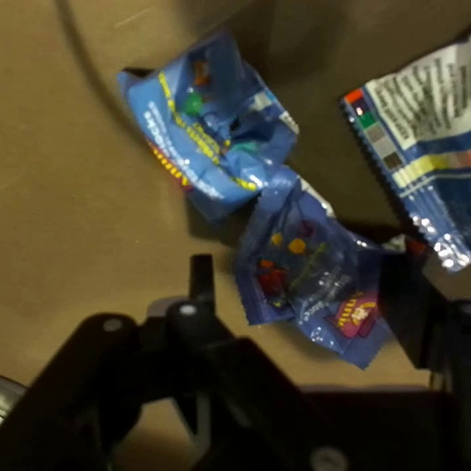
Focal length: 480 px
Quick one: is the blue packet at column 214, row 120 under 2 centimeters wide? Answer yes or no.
No
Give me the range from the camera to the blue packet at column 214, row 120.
Roughly 16.2 centimeters
